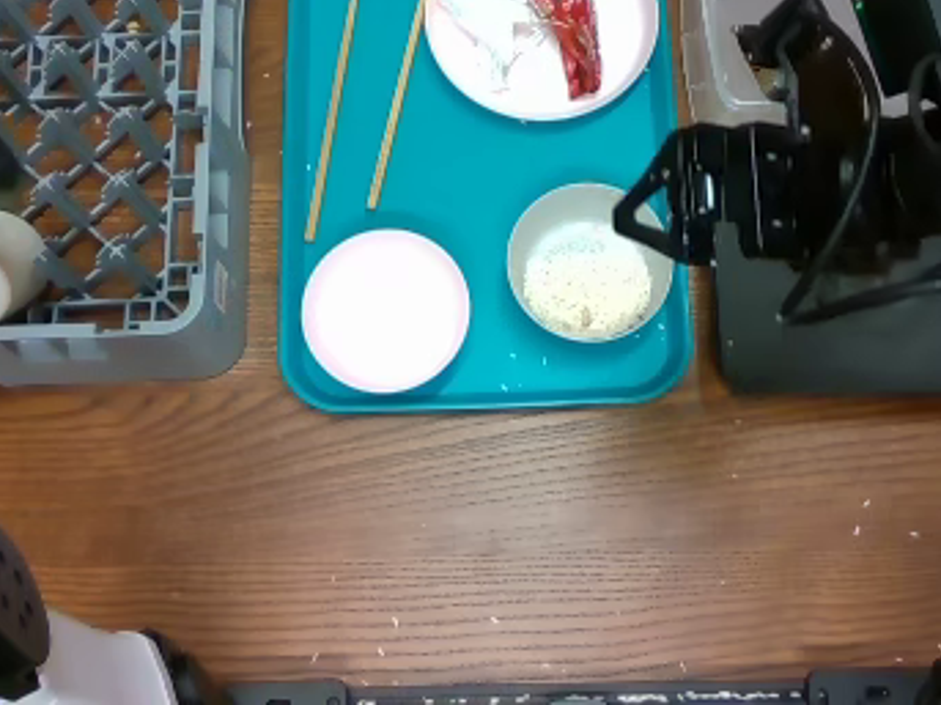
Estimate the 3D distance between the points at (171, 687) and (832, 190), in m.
0.44
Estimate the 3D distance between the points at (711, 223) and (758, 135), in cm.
4.7
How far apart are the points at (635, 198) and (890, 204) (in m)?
0.13
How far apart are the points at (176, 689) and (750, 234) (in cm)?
40.2
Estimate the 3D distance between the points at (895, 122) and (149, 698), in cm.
47.5
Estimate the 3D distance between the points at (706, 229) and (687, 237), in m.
0.01
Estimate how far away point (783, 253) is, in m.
0.58
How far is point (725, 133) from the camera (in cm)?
60.2
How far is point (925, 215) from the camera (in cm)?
54.6
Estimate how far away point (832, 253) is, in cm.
60.7
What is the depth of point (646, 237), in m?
0.63
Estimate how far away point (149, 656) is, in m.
0.68
